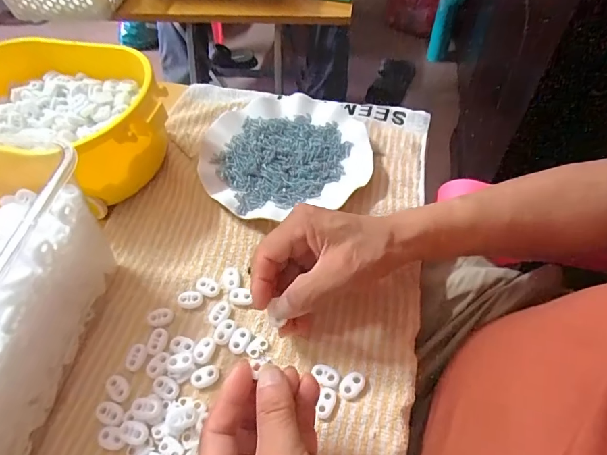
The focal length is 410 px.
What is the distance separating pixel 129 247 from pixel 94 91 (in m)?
0.182

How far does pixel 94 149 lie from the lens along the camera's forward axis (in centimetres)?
36.2

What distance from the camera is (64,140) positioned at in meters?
0.421

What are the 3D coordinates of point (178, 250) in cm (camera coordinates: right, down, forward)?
(-12.4, 2.3, 40.3)

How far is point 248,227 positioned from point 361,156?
0.482 ft

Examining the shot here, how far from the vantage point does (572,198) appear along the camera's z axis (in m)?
0.329

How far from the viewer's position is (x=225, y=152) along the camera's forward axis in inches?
17.93

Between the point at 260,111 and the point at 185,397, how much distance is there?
0.325 m

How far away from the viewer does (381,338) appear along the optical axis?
341 millimetres

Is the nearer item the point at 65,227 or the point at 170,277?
the point at 65,227

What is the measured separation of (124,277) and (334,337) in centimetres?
20.4

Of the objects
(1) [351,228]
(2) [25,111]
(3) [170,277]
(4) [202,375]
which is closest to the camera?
(1) [351,228]

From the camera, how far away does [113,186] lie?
40.4cm

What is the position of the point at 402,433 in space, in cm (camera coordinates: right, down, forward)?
(7.3, 15.1, 30.1)

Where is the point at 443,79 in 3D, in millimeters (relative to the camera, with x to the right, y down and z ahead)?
(513, -543, 1503)

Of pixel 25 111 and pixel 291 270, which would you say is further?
pixel 25 111

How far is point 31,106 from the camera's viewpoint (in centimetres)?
44.7

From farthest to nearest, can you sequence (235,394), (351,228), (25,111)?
(25,111)
(351,228)
(235,394)

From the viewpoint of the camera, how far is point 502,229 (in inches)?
13.07

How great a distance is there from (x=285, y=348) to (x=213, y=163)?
219 millimetres

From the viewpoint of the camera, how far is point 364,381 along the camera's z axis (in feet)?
1.039

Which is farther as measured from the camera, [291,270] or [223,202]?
[223,202]

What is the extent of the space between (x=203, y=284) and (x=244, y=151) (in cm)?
15.8
